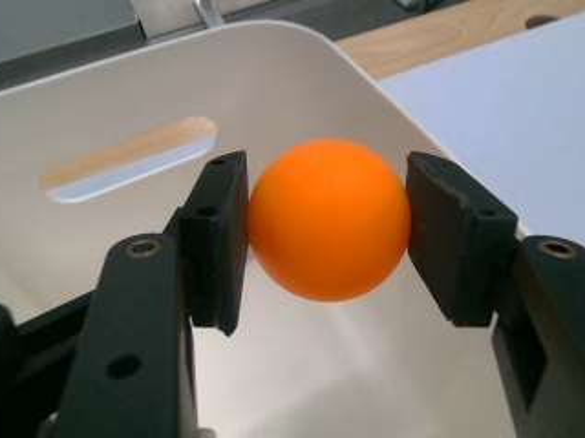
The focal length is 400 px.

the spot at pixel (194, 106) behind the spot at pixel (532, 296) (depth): 4.4 inches.
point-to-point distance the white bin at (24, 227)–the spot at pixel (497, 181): 11.9 inches.
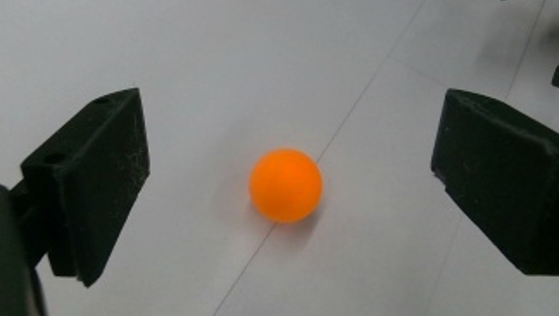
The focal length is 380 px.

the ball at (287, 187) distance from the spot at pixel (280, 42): 5.6 inches.
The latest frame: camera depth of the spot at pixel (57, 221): 2.8 inches.
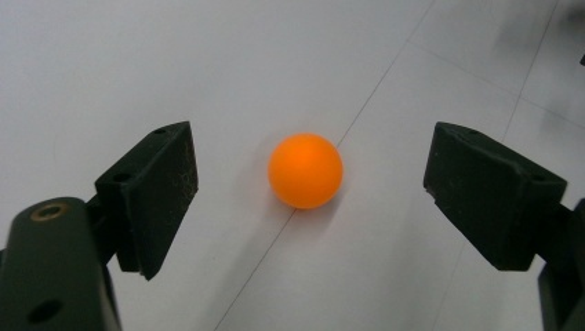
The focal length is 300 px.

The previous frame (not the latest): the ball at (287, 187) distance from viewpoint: 7.6 inches.
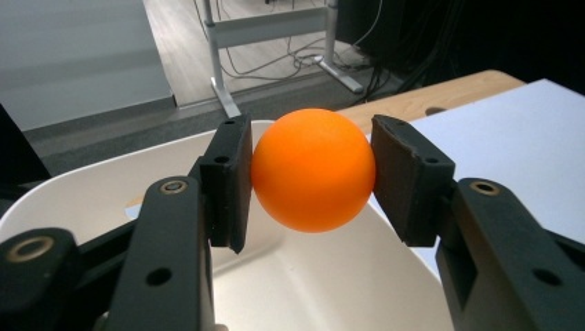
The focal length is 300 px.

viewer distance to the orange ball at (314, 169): 3.9 inches.
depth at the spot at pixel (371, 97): 73.4 inches.
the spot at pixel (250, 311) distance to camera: 10.4 inches.
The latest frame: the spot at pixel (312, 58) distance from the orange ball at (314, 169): 91.4 inches.
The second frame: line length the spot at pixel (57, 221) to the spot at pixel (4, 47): 10.2 inches.
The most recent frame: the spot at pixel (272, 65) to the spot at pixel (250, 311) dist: 83.7 inches.
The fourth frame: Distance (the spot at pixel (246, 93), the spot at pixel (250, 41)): 12.1 inches.
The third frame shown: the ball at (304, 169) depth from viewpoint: 5.7 inches.
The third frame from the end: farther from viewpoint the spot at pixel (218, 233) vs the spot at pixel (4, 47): The spot at pixel (4, 47).
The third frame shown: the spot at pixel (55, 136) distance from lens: 7.1 inches.
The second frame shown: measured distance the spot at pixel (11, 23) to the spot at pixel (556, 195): 13.3 inches.
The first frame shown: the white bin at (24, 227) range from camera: 7.4 inches.
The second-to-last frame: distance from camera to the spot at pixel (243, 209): 6.7 inches.
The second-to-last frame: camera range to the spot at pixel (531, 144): 8.0 inches.
